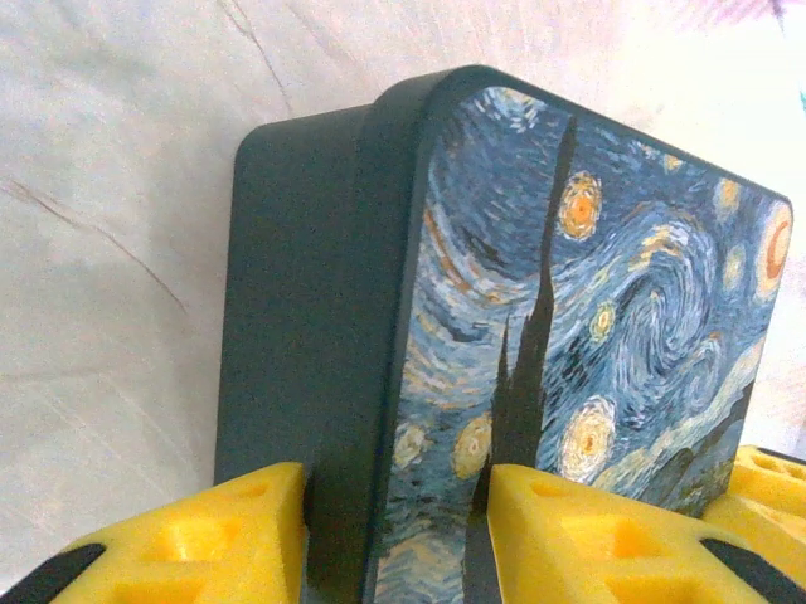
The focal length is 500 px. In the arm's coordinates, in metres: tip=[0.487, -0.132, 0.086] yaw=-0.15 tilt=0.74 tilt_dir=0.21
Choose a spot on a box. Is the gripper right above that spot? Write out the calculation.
Box: at (505, 316)
Going straight down, the gripper lands at: (400, 490)
Gap right in the image ≈ 0.014 m
Gap up in the image ≈ 0.034 m
Image right, in the arm's axes = (cos(yaw), sin(yaw)) = (cos(-0.15), sin(-0.15)) = (0.989, -0.149)
Image up, in the arm's axes = (-sin(yaw), cos(yaw)) = (0.149, 0.989)
Move = gap right × image right + gap up × image up = 0.014 × (0.989, -0.149) + 0.034 × (0.149, 0.989) = (0.019, 0.032) m
Target = tip + move = (0.487, -0.132) + (0.019, 0.032) = (0.506, -0.100) m
Length of the move = √(0.019² + 0.032²) = 0.037 m
Lined up (within 0.02 m)? 0.037 ≥ 0.02, so no
